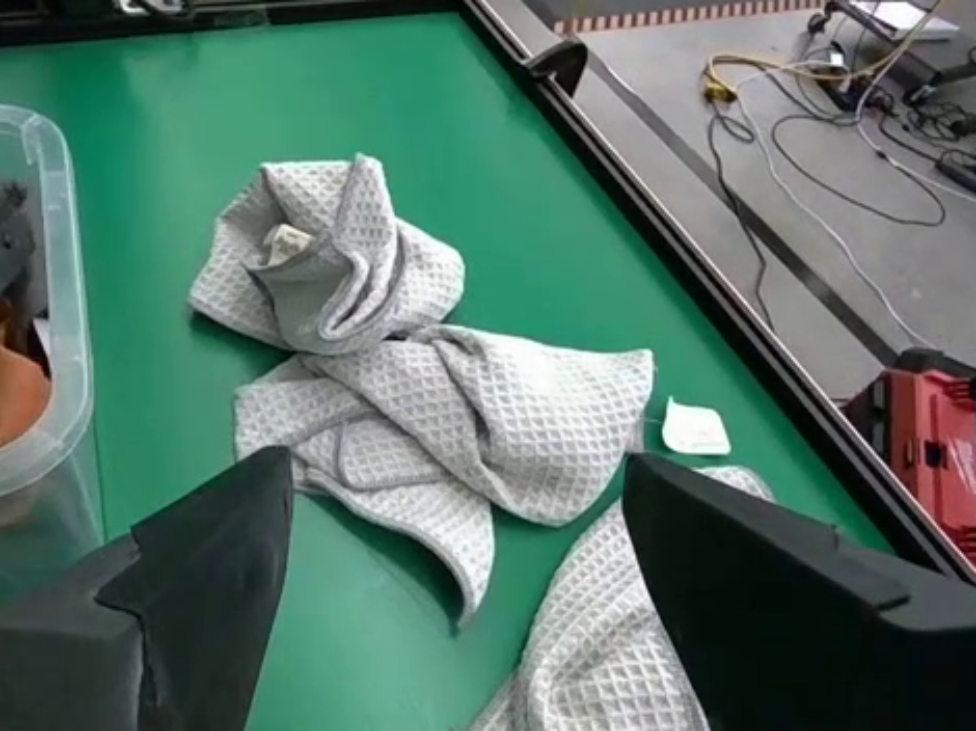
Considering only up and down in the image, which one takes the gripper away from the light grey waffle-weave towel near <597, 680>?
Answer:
up
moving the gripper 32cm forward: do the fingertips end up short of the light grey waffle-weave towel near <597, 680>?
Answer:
no
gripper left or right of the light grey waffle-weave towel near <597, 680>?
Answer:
left
